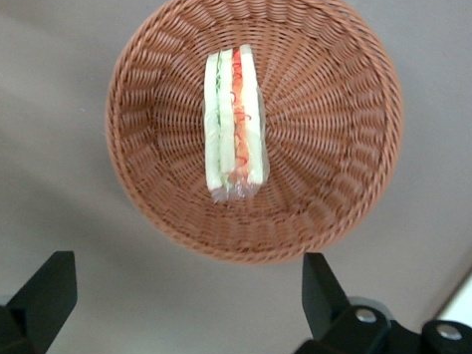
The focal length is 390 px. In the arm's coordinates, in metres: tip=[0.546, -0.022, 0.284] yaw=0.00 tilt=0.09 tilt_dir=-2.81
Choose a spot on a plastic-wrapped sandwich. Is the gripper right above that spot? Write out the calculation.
Plastic-wrapped sandwich: at (236, 164)
Going straight down, the gripper lands at: (222, 158)
Gap right in the picture ≈ 0.012 m
Gap up in the picture ≈ -0.004 m
Picture right, in the arm's axes = (cos(yaw), sin(yaw)) = (cos(0.00), sin(0.00)) = (1.000, 0.000)
Picture up, in the arm's axes = (-sin(yaw), cos(yaw)) = (0.000, 1.000)
Move = gap right × picture right + gap up × picture up = 0.012 × (1.000, 0.000) + (-0.004) × (0.000, 1.000) = (0.012, -0.004) m
New position = tip + move = (0.546, -0.022) + (0.012, -0.004) = (0.558, -0.026) m
Distance to move = √(0.012² + (-0.004)²) = 0.013 m
Lined up (within 0.02 m)? 0.013 < 0.02, so yes
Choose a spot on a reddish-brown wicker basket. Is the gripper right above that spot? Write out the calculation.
Reddish-brown wicker basket: at (328, 78)
Going straight down, the gripper lands at: (222, 158)
Gap right in the picture ≈ 0.103 m
Gap up in the picture ≈ 0.060 m
Picture right, in the arm's axes = (cos(yaw), sin(yaw)) = (cos(0.00), sin(0.00)) = (1.000, 0.000)
Picture up, in the arm's axes = (-sin(yaw), cos(yaw)) = (0.000, 1.000)
Move = gap right × picture right + gap up × picture up = 0.103 × (1.000, 0.000) + 0.060 × (0.000, 1.000) = (0.103, 0.060) m
New position = tip + move = (0.546, -0.022) + (0.103, 0.060) = (0.649, 0.038) m
Distance to move = √(0.103² + 0.060²) = 0.119 m
Lined up (within 0.02 m)? 0.119 ≥ 0.02, so no
